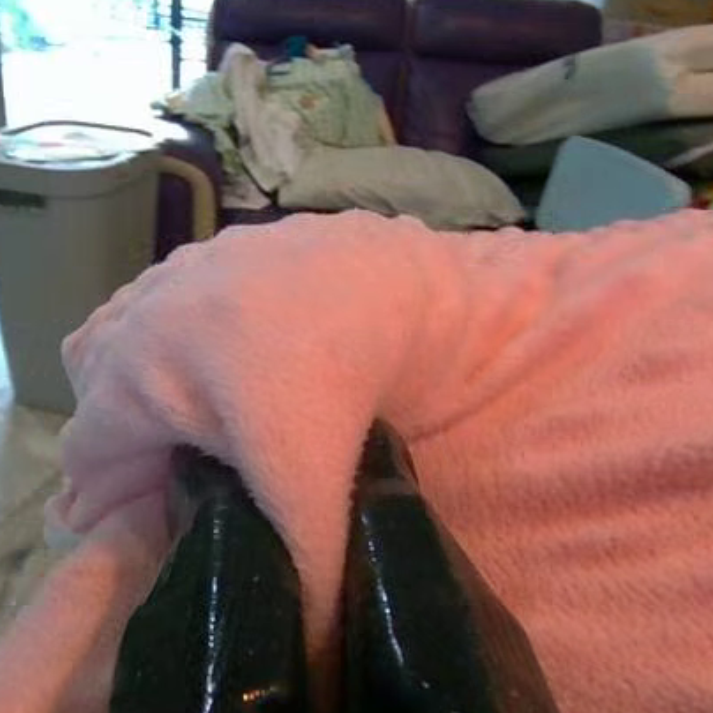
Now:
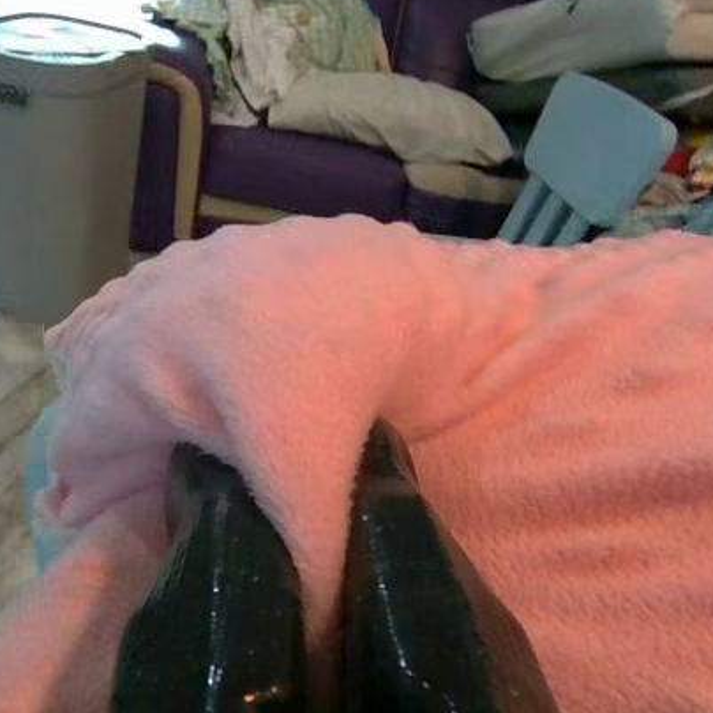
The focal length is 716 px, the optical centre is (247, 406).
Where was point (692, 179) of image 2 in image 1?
hidden
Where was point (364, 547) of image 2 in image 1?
on the gripper
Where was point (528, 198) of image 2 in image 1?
hidden
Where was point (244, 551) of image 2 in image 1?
on the gripper
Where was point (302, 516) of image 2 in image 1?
moved
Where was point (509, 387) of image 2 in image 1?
moved
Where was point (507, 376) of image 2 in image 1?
moved
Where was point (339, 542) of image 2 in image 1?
on the gripper
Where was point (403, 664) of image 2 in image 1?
on the gripper
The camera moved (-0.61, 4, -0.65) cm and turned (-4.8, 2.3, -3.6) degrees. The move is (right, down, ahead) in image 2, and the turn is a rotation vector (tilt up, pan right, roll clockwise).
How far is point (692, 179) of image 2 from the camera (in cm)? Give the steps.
Same point in image 1: hidden, so can't triangulate
Depth ≈ 123.4 cm
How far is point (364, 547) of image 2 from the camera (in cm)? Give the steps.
Same point in image 1: it moves with the camera, so can't triangulate
Depth ≈ 6.7 cm
